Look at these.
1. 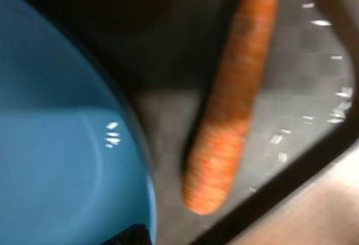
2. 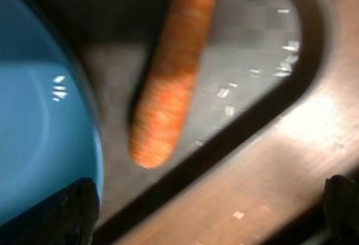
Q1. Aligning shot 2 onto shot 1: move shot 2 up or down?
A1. Down.

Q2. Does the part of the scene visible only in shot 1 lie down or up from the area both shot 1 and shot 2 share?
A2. Up.

